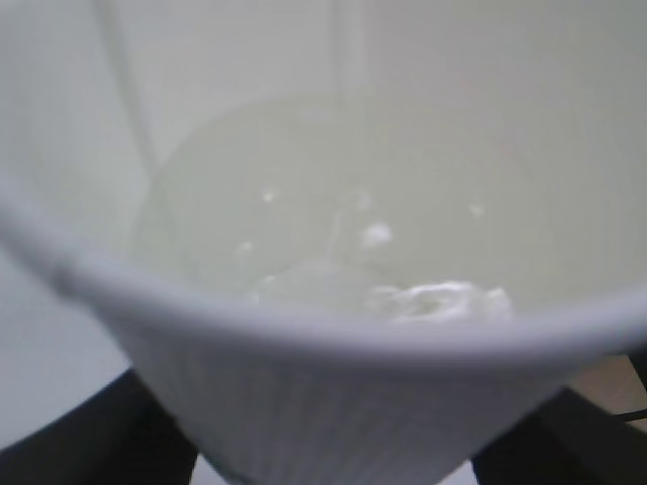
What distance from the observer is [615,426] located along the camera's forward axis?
73 mm

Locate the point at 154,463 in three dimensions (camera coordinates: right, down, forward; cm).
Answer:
(-2.8, 3.9, 8.2)

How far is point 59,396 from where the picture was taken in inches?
11.16

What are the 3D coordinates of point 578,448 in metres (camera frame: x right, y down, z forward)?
(0.035, 0.030, 0.068)

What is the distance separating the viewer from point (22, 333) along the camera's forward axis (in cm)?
31.1

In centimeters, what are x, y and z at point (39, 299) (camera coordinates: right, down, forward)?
(-18.7, 4.8, 33.0)

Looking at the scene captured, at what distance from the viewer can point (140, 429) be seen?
0.077 m

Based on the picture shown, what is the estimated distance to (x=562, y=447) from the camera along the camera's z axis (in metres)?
0.069

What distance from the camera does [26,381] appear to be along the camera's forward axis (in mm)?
289

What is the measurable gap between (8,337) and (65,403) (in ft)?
0.209

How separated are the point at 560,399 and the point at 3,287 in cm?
35.8

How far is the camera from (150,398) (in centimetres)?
8.4

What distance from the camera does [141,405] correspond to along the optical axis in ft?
0.269

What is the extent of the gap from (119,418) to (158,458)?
11 millimetres

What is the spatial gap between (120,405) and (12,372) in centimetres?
26.3

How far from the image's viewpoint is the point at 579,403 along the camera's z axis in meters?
0.081
